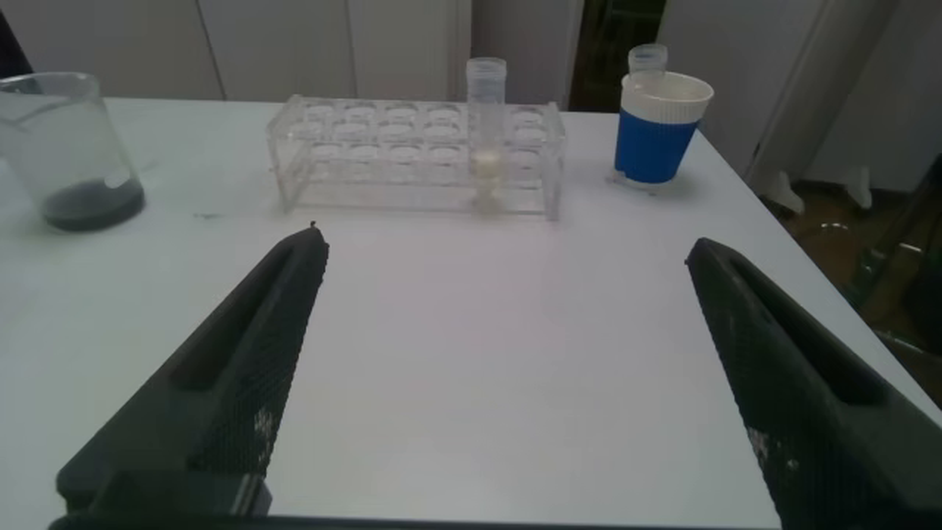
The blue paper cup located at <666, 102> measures 62 mm across.
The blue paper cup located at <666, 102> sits 394 mm from the camera.
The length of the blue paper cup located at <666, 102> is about 99 mm.
